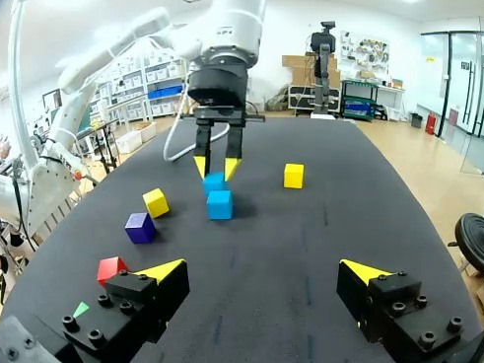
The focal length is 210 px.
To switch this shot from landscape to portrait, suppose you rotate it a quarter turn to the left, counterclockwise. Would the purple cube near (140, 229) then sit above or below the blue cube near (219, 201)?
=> below
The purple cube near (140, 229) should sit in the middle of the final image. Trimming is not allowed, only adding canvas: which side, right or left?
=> left
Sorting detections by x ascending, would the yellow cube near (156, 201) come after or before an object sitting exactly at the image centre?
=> before
